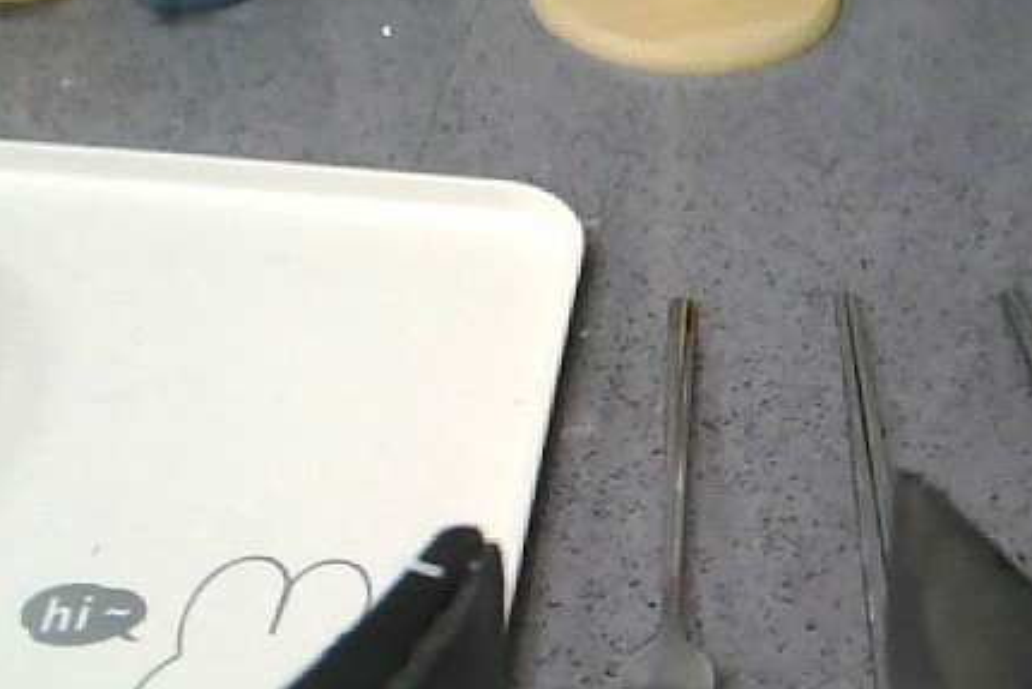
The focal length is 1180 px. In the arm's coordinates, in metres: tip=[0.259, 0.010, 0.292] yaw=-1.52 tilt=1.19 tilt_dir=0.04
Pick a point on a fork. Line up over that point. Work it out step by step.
Fork: pixel (675, 644)
Spot straight below the gripper: below the picture
Gap right in the picture ≈ -0.007 m
Gap up in the picture ≈ 0.097 m
Picture right, in the arm's axes = (cos(yaw), sin(yaw)) = (cos(-1.52), sin(-1.52)) = (0.051, -0.999)
Picture up, in the arm's axes = (-sin(yaw), cos(yaw)) = (0.999, 0.051)
Move = gap right × picture right + gap up × picture up = -0.007 × (0.051, -0.999) + 0.097 × (0.999, 0.051) = (0.097, 0.012) m
Target = tip + move = (0.259, 0.010) + (0.097, 0.012) = (0.356, 0.022) m
Length of the move = √(0.097² + 0.012²) = 0.098 m
Lined up to begin with (within 0.02 m)? 0.098 ≥ 0.02, so no
